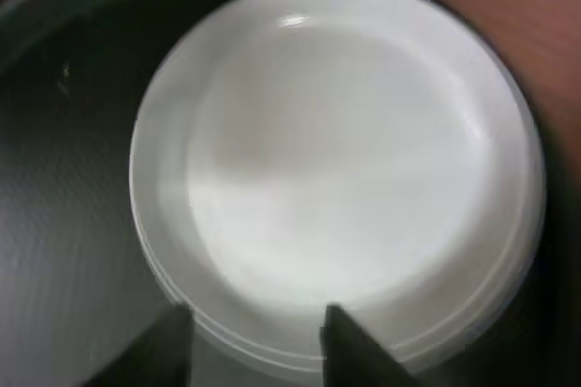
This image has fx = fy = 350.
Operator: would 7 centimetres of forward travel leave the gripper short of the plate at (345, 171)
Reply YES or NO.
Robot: YES
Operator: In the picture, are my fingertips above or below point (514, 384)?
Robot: above
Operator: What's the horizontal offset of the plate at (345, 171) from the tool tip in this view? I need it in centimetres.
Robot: 4.6 centimetres to the right
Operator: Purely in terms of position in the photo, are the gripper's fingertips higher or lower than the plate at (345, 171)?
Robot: lower
